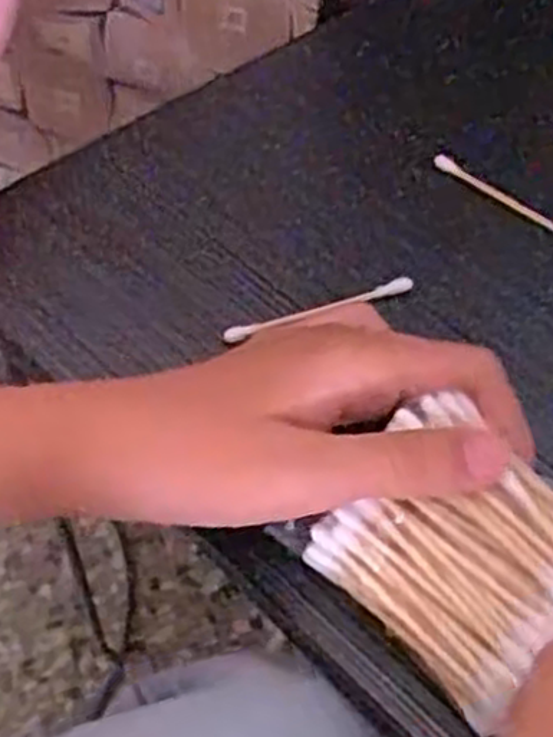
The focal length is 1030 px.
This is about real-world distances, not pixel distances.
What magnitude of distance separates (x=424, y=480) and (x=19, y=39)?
470 millimetres

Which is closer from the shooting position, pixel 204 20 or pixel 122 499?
pixel 122 499

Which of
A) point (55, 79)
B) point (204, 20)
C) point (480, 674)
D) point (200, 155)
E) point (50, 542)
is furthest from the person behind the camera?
point (50, 542)

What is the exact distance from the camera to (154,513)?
0.278 meters

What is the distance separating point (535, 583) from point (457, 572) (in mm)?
20

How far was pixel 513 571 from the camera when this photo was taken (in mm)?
263

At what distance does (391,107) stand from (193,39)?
7.29 inches

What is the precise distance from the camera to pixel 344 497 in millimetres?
264

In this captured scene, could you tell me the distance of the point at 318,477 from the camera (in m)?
0.262

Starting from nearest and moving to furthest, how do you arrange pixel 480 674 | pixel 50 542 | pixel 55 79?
pixel 480 674
pixel 55 79
pixel 50 542

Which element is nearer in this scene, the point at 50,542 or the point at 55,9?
the point at 55,9

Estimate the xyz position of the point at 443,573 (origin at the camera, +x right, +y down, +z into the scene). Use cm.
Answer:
(4.4, 5.4, 26.8)

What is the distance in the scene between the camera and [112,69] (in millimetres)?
621

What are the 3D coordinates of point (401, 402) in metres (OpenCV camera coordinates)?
(0.034, 0.010, 0.281)

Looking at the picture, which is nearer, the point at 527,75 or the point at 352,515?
the point at 352,515

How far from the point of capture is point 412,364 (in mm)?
281

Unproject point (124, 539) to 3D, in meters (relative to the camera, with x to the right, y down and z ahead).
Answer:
(-0.125, 0.142, 0.857)

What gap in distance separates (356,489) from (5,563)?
0.641 m

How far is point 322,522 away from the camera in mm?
278

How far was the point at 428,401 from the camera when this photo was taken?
281mm

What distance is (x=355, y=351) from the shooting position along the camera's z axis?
27.9 cm

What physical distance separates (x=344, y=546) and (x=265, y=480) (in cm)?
3.2

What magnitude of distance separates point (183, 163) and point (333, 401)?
17.7cm
